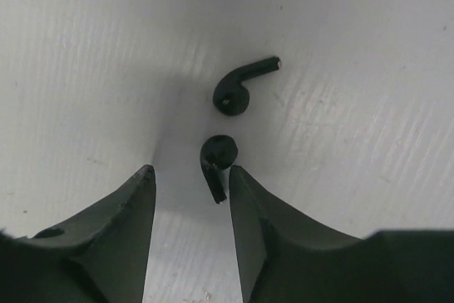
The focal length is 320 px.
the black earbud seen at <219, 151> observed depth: 14.5 centimetres.
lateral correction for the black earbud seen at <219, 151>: Right.
